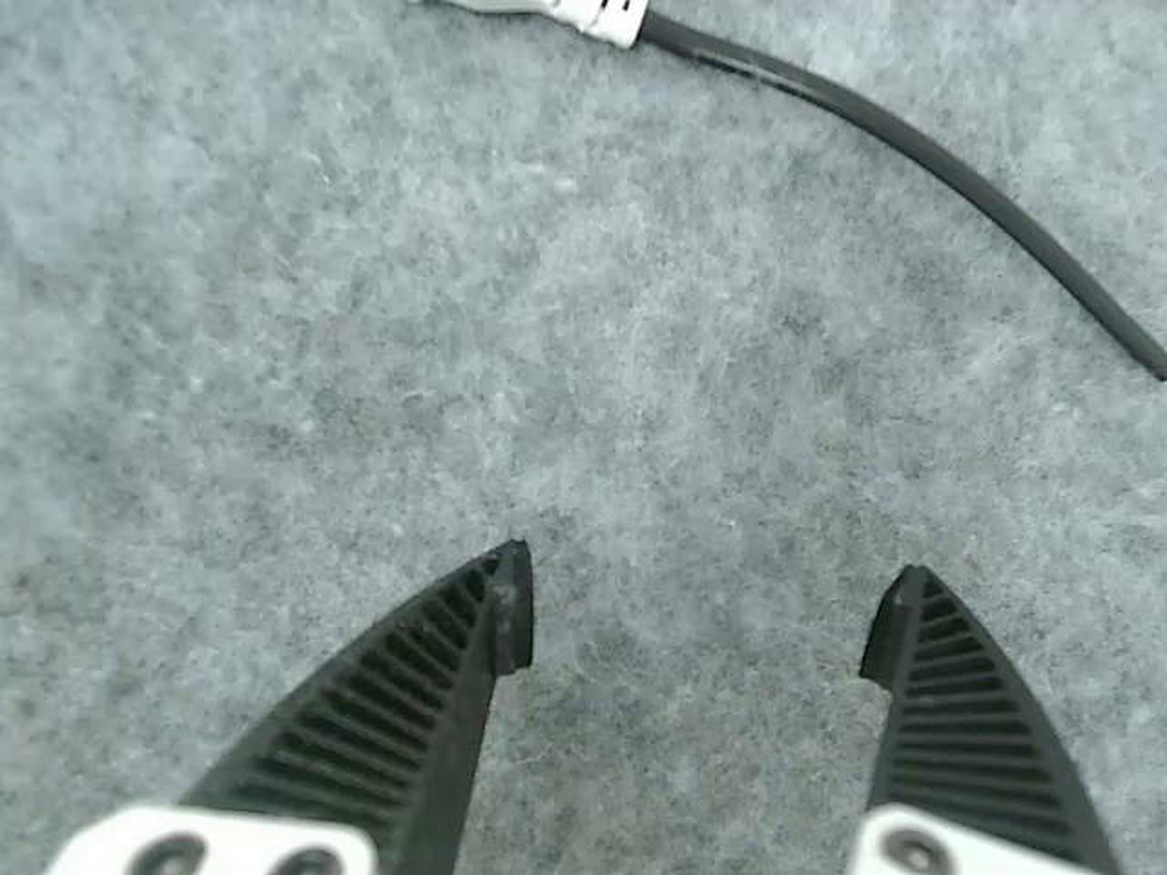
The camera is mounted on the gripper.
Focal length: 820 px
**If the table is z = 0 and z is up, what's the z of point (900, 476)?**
0.0 cm

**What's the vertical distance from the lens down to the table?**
13.0 cm

